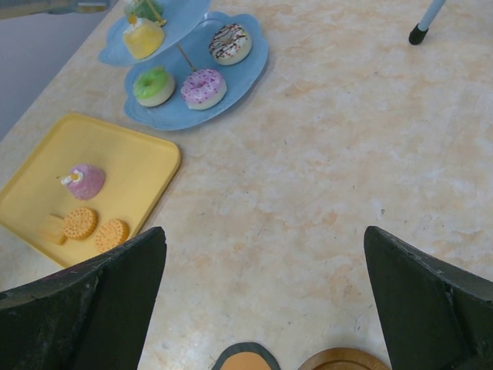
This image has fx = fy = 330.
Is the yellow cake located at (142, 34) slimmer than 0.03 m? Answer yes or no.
No.
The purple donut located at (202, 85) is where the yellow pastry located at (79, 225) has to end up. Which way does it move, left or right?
Right.
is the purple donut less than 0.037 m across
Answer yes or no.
No.
